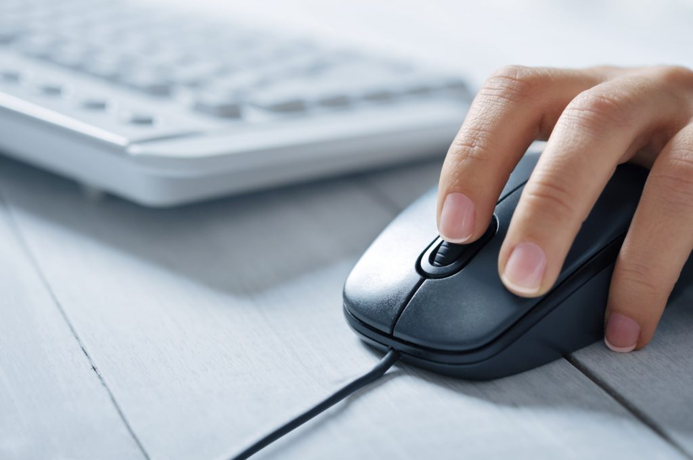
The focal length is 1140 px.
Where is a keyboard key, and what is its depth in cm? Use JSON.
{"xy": [218, 106], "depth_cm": 38.2}
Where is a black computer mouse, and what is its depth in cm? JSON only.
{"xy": [472, 292], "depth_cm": 29.5}
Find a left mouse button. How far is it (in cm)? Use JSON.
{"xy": [391, 267], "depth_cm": 31.1}
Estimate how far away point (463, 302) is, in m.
0.29
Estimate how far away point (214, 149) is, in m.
0.36
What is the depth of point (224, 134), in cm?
37.4
